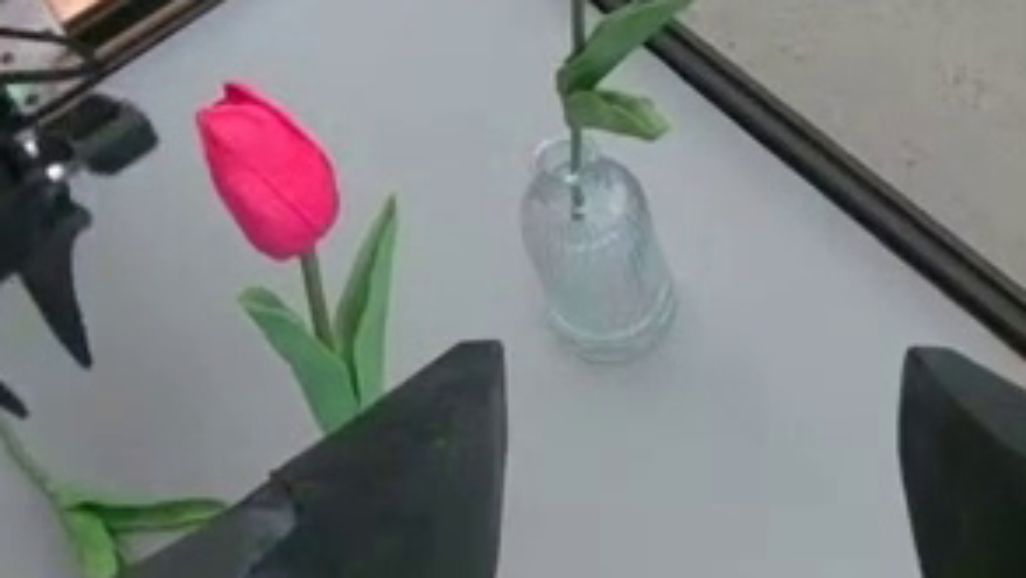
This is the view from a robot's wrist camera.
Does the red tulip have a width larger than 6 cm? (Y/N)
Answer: N
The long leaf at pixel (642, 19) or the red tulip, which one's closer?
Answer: The red tulip
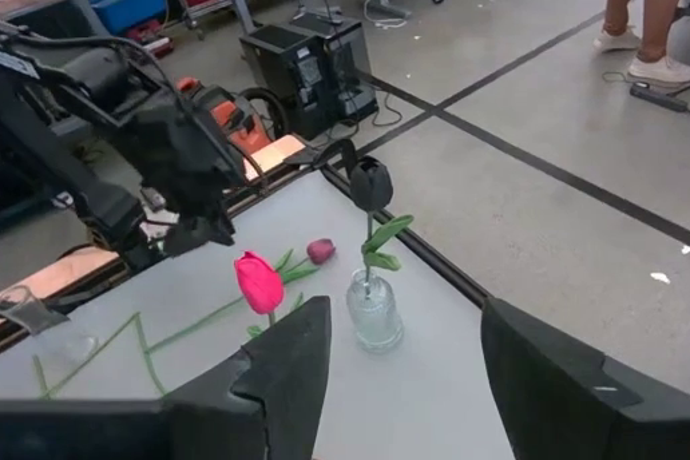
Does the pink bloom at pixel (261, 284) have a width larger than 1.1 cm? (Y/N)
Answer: Y
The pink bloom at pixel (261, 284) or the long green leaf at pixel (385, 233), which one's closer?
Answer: The pink bloom
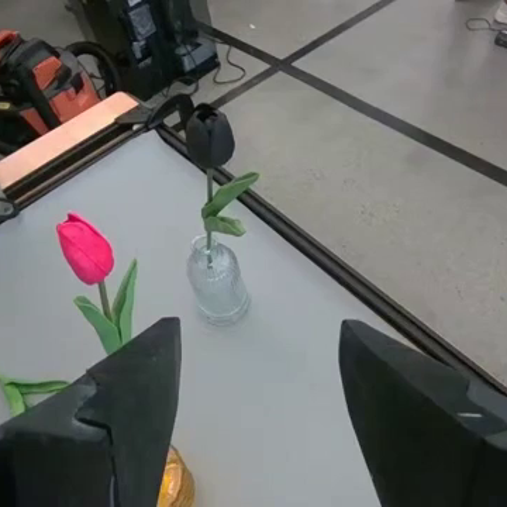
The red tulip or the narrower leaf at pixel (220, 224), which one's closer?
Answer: The red tulip
